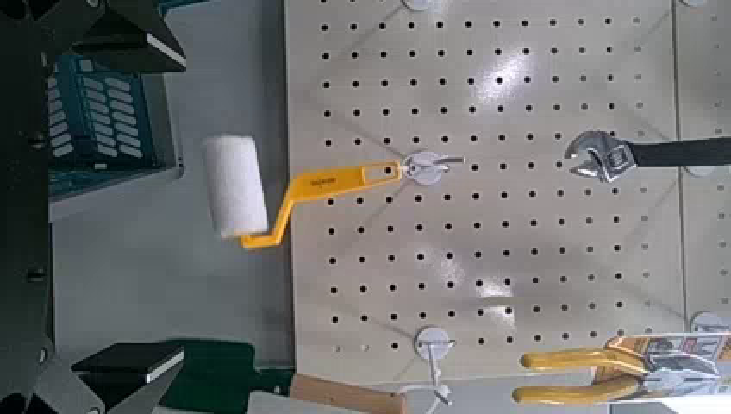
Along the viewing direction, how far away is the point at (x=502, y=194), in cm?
37.2 centimetres.
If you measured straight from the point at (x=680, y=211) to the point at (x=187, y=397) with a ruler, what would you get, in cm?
53.9 centimetres.
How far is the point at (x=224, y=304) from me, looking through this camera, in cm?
39.1 centimetres.
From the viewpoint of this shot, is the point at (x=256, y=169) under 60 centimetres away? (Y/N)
Y.
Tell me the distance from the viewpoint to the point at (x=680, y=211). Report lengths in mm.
377 millimetres.
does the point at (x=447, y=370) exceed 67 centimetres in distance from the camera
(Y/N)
N.
